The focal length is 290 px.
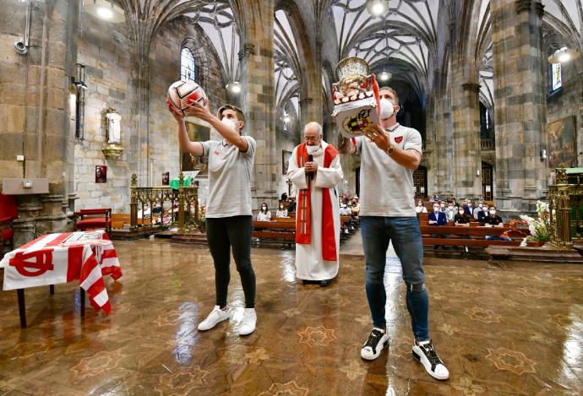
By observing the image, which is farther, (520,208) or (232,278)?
(520,208)

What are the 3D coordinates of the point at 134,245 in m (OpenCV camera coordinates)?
(-3.37, 1.02, 6.29)

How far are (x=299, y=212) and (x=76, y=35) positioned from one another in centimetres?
637

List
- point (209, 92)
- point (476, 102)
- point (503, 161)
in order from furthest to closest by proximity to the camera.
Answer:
1. point (209, 92)
2. point (476, 102)
3. point (503, 161)

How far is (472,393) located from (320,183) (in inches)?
91.9

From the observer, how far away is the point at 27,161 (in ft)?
17.3

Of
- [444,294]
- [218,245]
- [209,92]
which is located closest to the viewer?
[218,245]

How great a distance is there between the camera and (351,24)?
22.1 metres

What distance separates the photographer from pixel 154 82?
15.2 m

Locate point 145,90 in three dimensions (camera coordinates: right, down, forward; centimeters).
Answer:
(-725, -534, 1455)

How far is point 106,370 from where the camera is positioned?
1857 millimetres

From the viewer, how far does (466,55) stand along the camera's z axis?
1525cm

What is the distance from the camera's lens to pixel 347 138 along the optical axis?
2.00 m

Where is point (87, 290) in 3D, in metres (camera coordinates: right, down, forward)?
(-1.81, 0.83, 2.60)

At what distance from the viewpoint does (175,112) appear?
78.0 inches

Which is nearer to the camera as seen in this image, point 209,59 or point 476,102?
point 476,102

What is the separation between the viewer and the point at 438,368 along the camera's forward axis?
172 cm

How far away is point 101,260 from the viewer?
339 cm

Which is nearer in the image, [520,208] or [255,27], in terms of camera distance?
[520,208]

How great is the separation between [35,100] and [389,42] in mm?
27798

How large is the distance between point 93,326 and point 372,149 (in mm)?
2693

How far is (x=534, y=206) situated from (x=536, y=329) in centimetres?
720

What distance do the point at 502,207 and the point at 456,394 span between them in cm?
880
